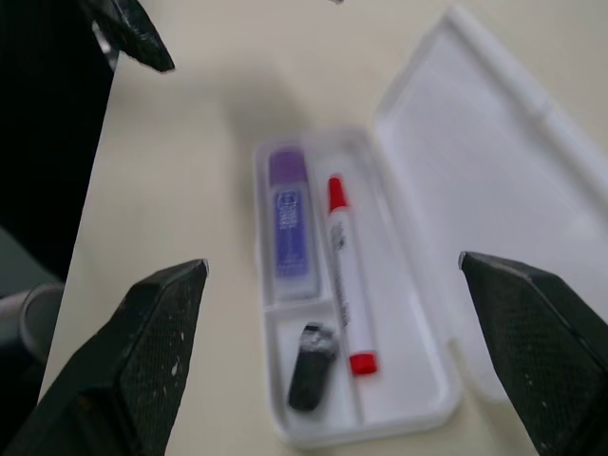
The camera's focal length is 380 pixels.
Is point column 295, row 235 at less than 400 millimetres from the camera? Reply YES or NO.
YES
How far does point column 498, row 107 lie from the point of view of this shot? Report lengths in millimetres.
approximately 174 millimetres
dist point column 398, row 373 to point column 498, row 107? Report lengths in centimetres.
approximately 13.5 centimetres
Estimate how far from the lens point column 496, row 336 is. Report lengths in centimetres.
approximately 8.6 centimetres
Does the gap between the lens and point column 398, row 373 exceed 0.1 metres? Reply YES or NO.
YES
